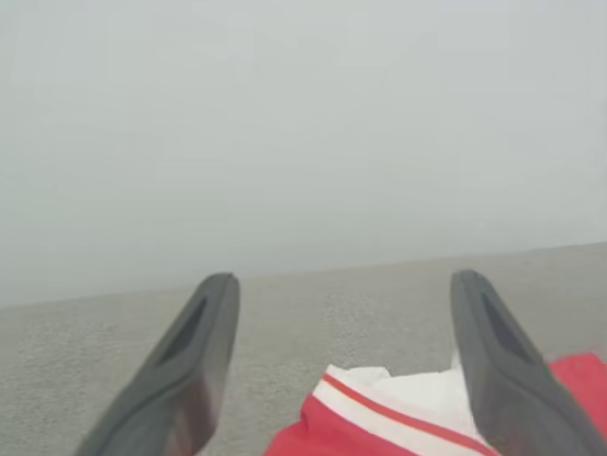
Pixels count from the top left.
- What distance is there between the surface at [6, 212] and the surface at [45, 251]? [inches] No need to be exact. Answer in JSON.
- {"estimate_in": 2}
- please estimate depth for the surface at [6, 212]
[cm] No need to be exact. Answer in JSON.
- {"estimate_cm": 57}
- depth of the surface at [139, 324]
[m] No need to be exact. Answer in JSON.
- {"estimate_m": 0.39}
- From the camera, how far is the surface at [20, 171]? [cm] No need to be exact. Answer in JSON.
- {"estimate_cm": 56}
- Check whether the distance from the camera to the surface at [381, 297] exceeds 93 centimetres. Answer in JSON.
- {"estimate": false}
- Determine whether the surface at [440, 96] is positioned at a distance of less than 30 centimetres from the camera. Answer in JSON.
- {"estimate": false}
